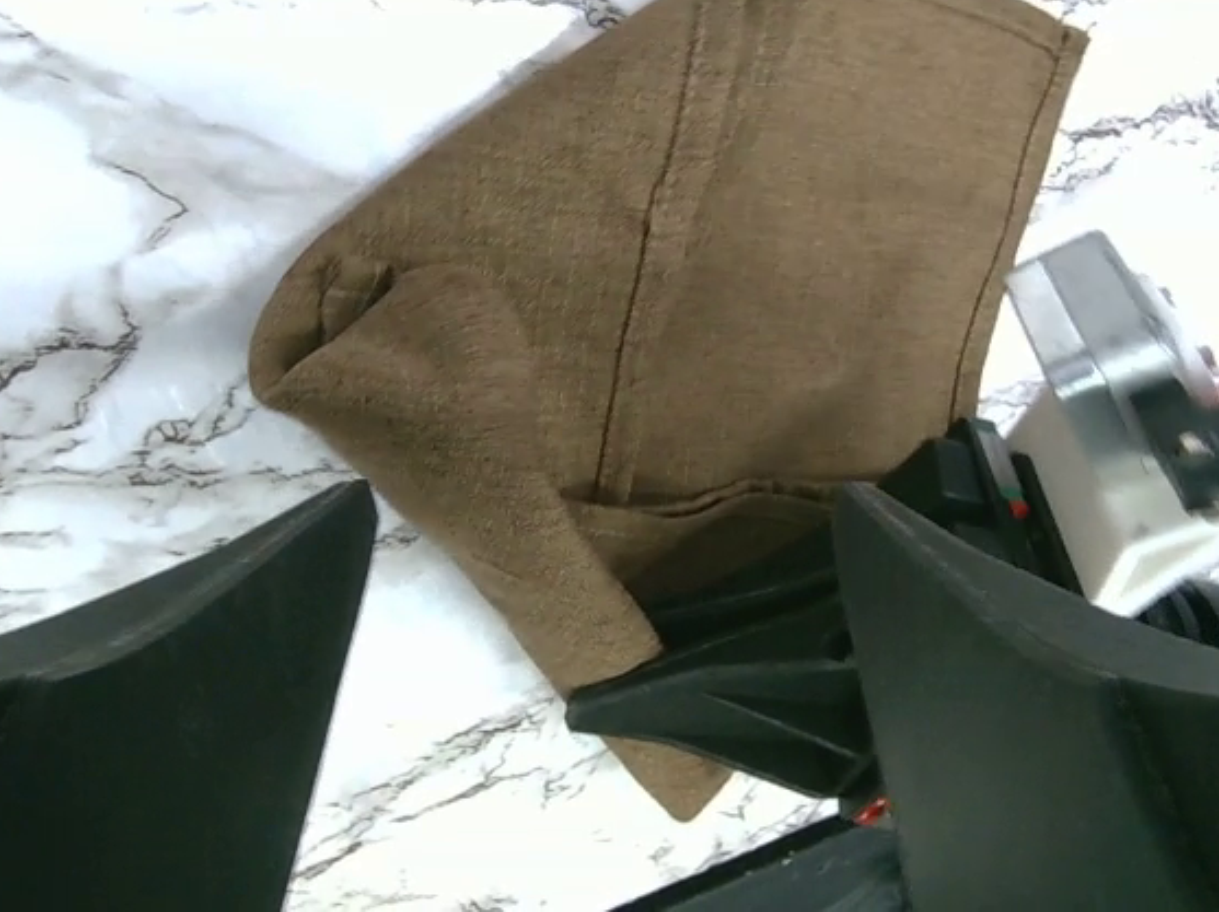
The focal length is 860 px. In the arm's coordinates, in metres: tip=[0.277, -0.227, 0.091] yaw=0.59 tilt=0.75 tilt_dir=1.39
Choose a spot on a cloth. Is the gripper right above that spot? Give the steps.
Cloth: at (683, 289)
Where the gripper would land: (482, 413)
Offset right in the picture ≈ 0.069 m
Offset up in the picture ≈ 0.015 m
Picture right, in the arm's axes = (cos(yaw), sin(yaw)) = (cos(0.59), sin(0.59)) = (0.831, 0.556)
Picture up, in the arm's axes = (-sin(yaw), cos(yaw)) = (-0.556, 0.831)
Move = offset right × picture right + offset up × picture up = 0.069 × (0.831, 0.556) + 0.015 × (-0.556, 0.831) = (0.049, 0.051) m
New position = tip + move = (0.277, -0.227) + (0.049, 0.051) = (0.326, -0.176) m
Length of the move = √(0.049² + 0.051²) = 0.071 m
Lined up (within 0.02 m)? 0.071 ≥ 0.02, so no
